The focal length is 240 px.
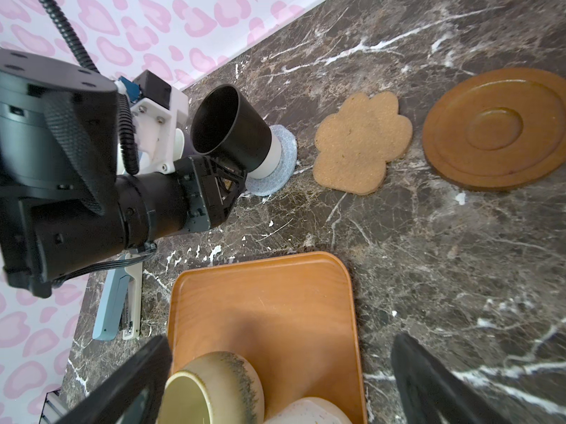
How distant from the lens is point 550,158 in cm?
19.2

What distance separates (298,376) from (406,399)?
0.694 ft

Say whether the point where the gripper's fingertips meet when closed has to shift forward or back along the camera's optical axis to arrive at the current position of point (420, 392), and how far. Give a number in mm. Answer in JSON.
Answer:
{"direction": "back", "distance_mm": 19}

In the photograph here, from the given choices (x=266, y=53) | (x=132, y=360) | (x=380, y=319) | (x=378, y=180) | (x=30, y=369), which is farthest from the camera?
(x=30, y=369)

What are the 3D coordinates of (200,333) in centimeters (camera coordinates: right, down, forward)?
(-12.5, 17.2, 35.7)

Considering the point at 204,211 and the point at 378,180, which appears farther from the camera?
the point at 378,180

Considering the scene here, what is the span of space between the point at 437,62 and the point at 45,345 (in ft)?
3.184

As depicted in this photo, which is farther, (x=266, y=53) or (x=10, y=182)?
(x=266, y=53)

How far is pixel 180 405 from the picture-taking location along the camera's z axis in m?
0.255

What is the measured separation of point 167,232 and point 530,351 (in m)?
0.298

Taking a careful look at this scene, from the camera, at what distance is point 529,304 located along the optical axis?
18.6cm

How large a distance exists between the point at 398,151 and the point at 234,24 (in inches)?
16.75

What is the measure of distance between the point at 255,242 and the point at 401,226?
19.1 centimetres

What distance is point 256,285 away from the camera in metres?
0.322

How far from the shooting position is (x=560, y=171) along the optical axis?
0.639ft

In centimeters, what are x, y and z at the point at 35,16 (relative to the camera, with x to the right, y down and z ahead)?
(-51.3, -37.8, 48.2)

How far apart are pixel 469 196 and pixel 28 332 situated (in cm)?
91.8

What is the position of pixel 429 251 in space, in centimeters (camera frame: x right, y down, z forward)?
(13.8, 3.5, 22.9)

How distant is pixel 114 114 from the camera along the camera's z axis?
0.132 m

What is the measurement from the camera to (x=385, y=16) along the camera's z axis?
12.64 inches

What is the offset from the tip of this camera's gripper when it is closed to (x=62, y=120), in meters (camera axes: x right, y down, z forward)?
(-0.104, -0.092, 0.019)

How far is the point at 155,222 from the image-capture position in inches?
7.57

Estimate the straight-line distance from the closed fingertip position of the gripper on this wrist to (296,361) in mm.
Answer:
204

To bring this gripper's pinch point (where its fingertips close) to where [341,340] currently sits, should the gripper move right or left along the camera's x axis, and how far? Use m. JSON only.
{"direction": "right", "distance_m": 0.063}

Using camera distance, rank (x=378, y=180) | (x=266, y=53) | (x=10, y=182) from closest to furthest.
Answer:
(x=10, y=182) → (x=378, y=180) → (x=266, y=53)

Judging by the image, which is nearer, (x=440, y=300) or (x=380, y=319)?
(x=440, y=300)

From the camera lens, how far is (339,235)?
0.920 ft
